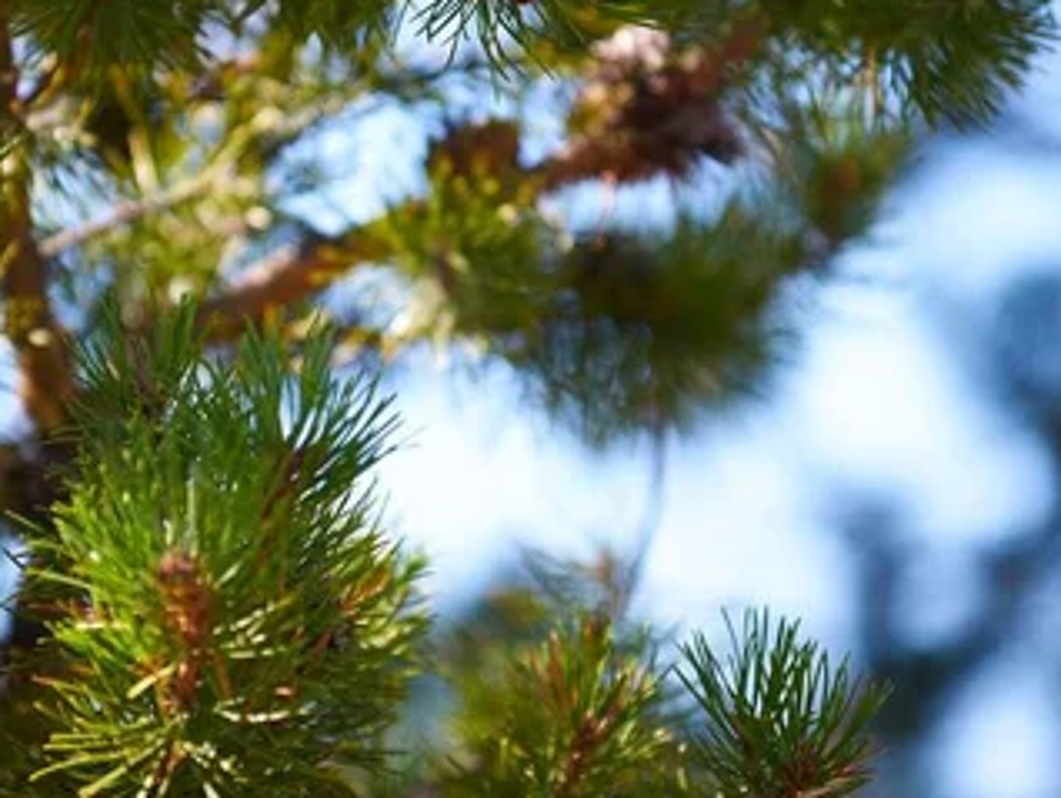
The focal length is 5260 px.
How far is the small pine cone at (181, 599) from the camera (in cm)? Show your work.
Opposite edges: (178, 550), (198, 648)
Real size ≈ 2.8 cm
Size in the image = √((198 - 178)² + (648 - 550)²) = 100 px
Distance from the camera = focal length × real size / size in the image = 5260 × 2.8 / 100 = 147.3 cm
